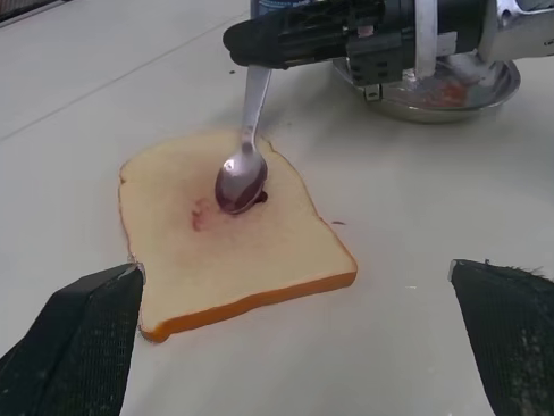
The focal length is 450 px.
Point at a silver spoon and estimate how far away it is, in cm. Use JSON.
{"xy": [243, 172], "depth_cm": 26.1}
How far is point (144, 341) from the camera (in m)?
0.219
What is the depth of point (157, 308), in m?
0.223
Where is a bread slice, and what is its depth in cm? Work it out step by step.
Position in the image: (215, 265)
Opposite edges: (130, 251), (309, 198)
Size in the image = √((309 − 130)² + (251 − 198)²) = 187 px
Real size ≈ 10.9 cm
Depth = focal length × real size / size in the image = 450 × 10.9 / 187 = 26.2 cm
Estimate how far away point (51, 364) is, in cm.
6.2
